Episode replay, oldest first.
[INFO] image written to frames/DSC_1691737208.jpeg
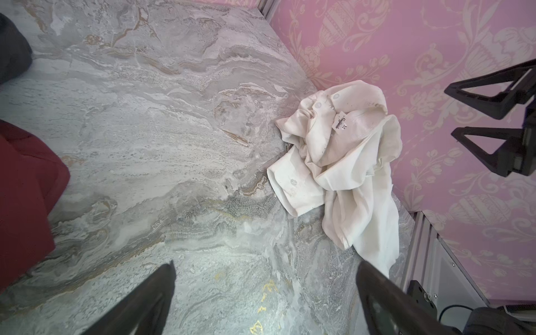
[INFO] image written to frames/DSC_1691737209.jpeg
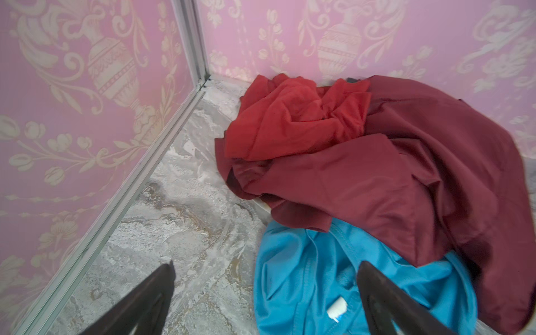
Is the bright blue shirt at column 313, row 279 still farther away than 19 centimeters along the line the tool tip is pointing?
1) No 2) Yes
1
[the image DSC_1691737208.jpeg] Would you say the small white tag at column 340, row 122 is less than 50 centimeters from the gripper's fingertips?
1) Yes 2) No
1
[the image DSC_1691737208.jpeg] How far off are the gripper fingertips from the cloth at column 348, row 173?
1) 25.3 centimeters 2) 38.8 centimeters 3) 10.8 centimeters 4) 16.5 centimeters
1
